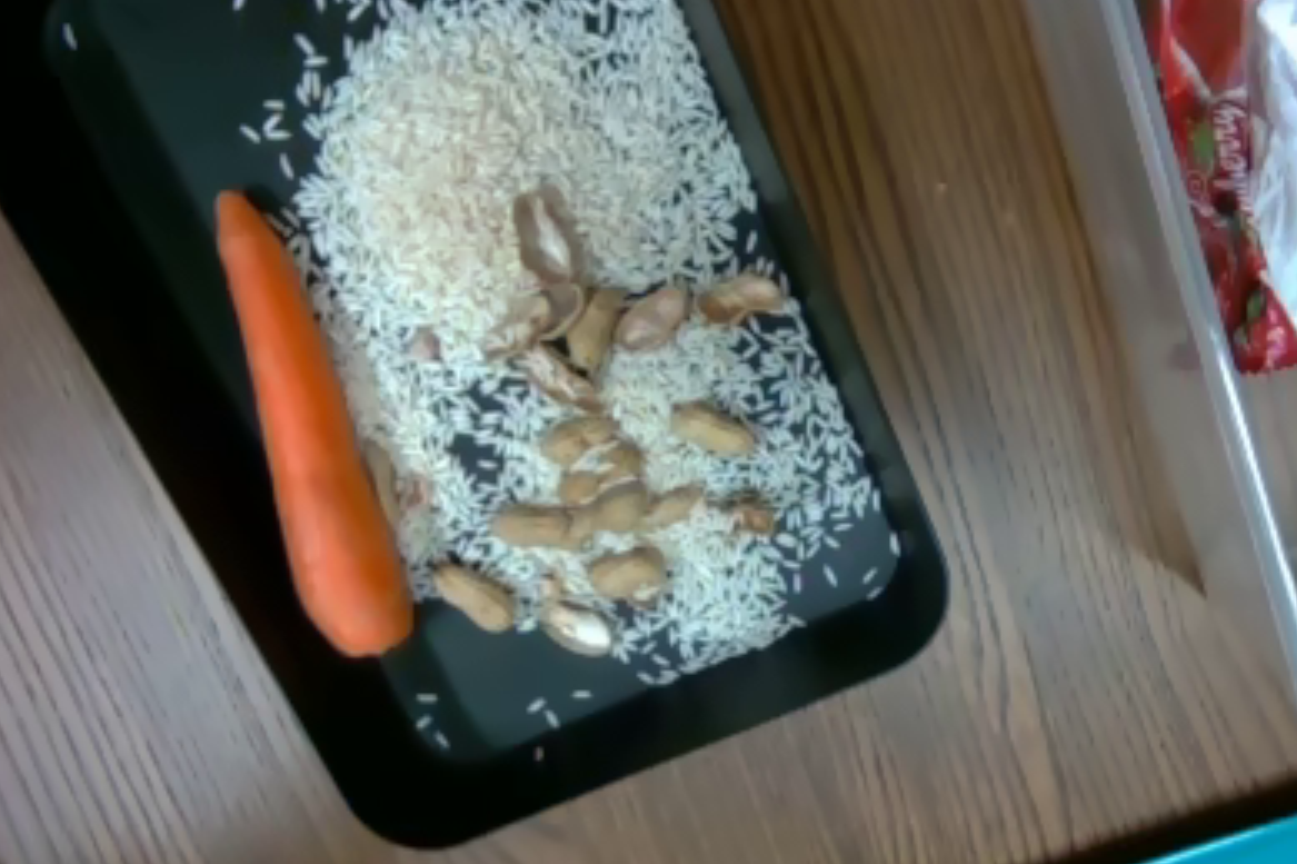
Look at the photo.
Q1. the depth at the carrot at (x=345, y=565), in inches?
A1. 12.2 in

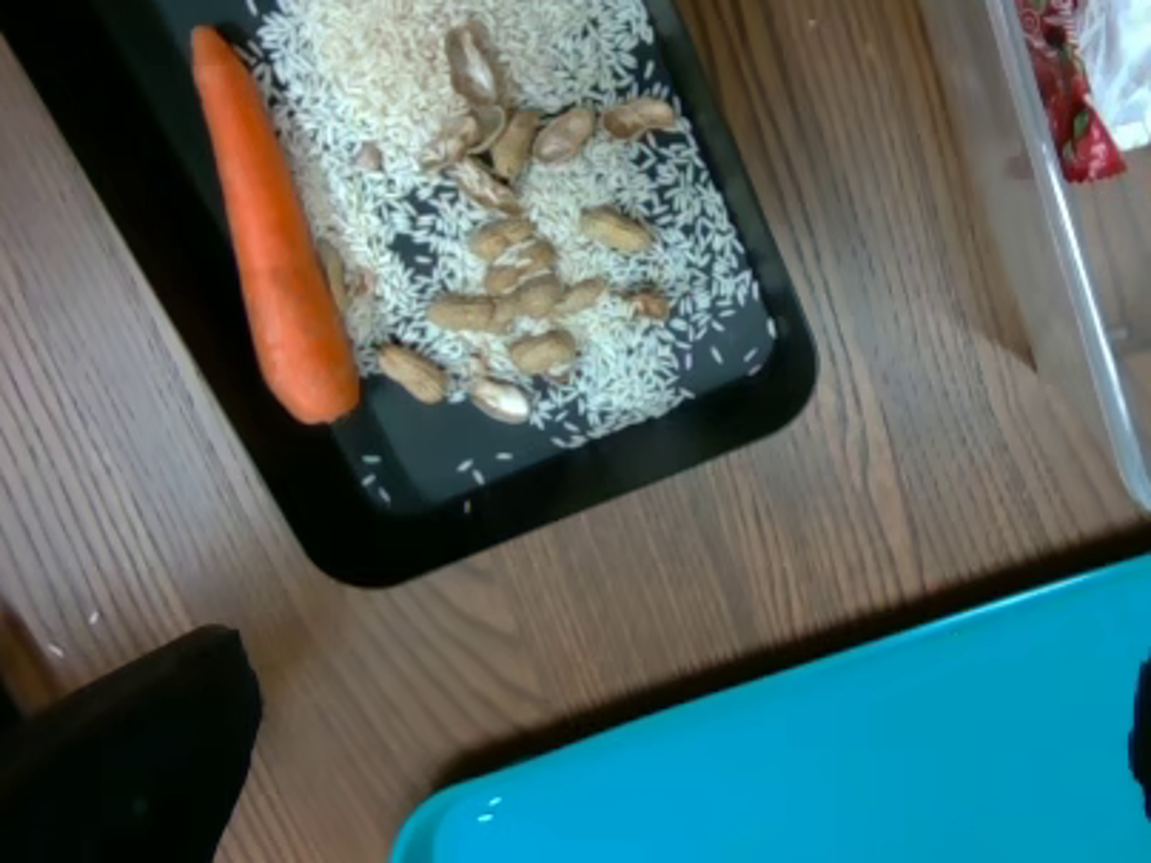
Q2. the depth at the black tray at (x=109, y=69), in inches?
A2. 11.9 in

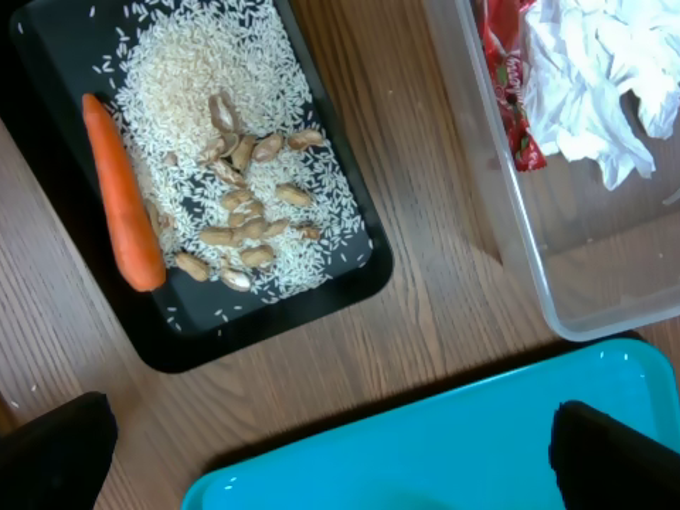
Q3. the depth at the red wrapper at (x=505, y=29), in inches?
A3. 10.7 in

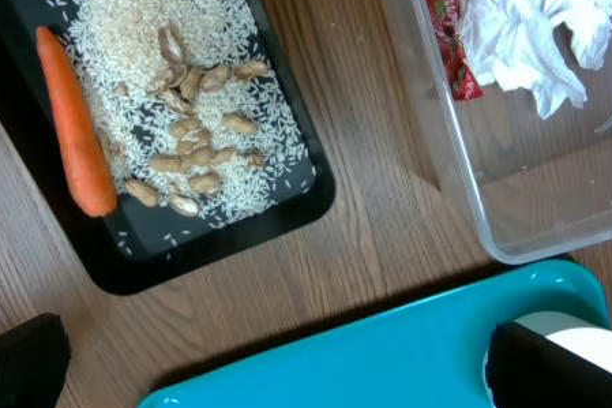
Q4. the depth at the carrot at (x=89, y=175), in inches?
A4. 12.2 in

